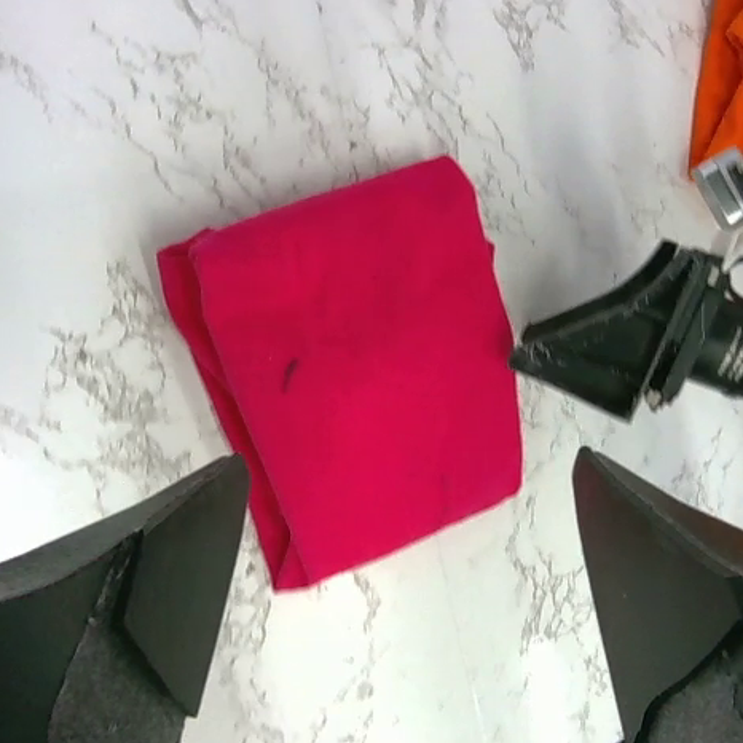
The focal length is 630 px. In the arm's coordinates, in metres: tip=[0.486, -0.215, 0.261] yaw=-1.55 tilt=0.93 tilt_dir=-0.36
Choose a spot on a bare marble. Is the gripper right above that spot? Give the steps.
Bare marble: at (77, 134)
Going straight down, the gripper lands at: (237, 405)
Gap right in the picture ≈ -0.077 m
Gap up in the picture ≈ 0.145 m
Picture right, in the arm's axes = (cos(yaw), sin(yaw)) = (cos(-1.55), sin(-1.55)) = (0.021, -1.000)
Picture up, in the arm's axes = (-sin(yaw), cos(yaw)) = (1.000, 0.021)
Move = gap right × picture right + gap up × picture up = -0.077 × (0.021, -1.000) + 0.145 × (1.000, 0.021) = (0.143, 0.080) m
Target = tip + move = (0.486, -0.215) + (0.143, 0.080) = (0.629, -0.135) m
Length of the move = √(0.143² + 0.080²) = 0.164 m
Lined up (within 0.02 m)? 0.164 ≥ 0.02, so no
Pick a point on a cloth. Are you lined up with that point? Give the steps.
Cloth: at (338, 318)
Going straight down, the gripper lands at: (237, 405)
Gap right in the picture ≈ 0.056 m
Gap up in the picture ≈ 0.049 m
Picture right, in the arm's axes = (cos(yaw), sin(yaw)) = (cos(-1.55), sin(-1.55)) = (0.021, -1.000)
Picture up, in the arm's axes = (-sin(yaw), cos(yaw)) = (1.000, 0.021)
Move = gap right × picture right + gap up × picture up = 0.056 × (0.021, -1.000) + 0.049 × (1.000, 0.021) = (0.050, -0.055) m
Target = tip + move = (0.486, -0.215) + (0.050, -0.055) = (0.536, -0.270) m
Length of the move = √(0.050² + (-0.055)²) = 0.074 m
Lined up (within 0.02 m)? 0.074 ≥ 0.02, so no
